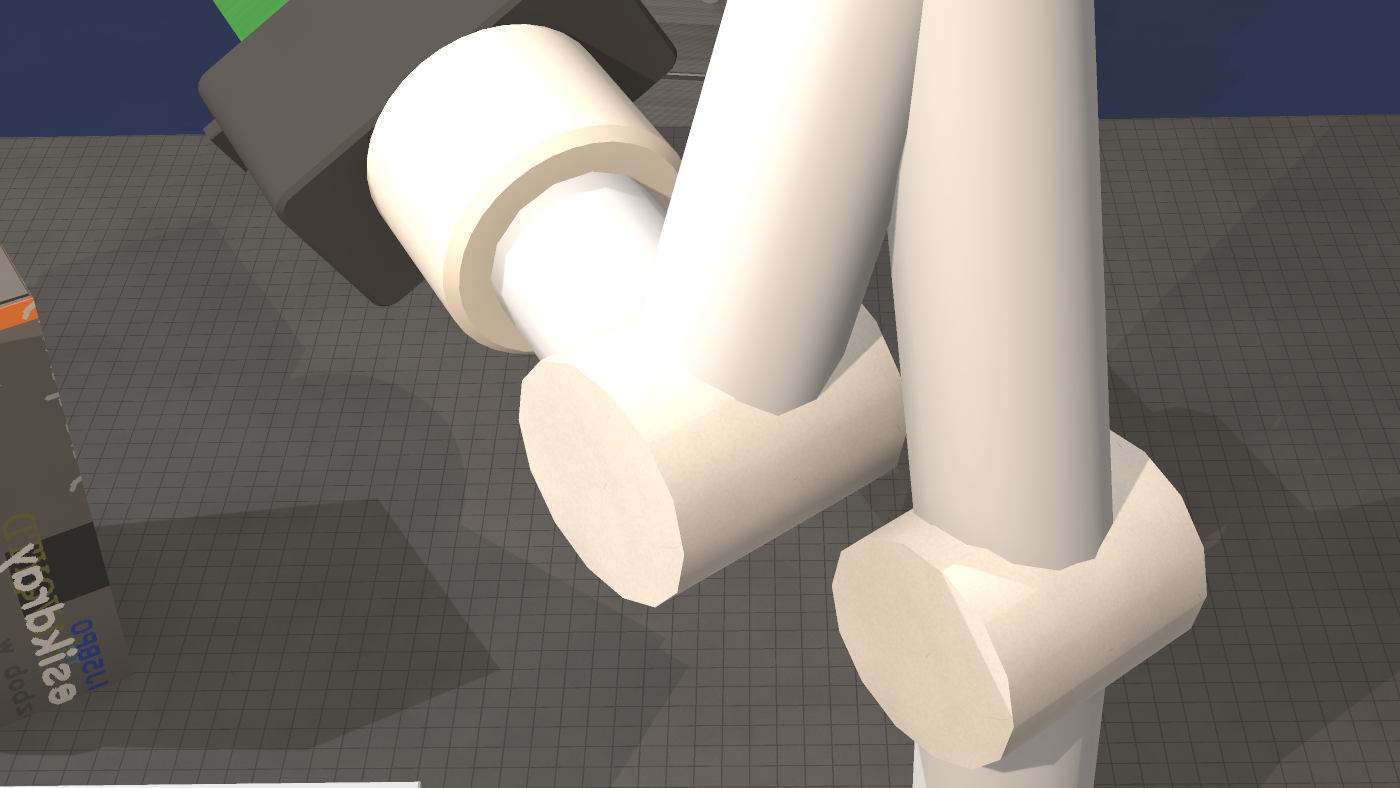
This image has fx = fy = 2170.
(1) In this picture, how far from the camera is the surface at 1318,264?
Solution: ~0.908 m
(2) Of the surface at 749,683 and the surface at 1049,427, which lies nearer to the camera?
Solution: the surface at 1049,427
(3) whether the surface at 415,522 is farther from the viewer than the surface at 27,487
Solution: yes
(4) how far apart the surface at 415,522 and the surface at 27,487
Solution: ~0.161 m
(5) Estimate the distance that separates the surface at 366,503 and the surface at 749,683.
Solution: ~0.171 m
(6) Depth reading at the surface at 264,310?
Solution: ~0.905 m
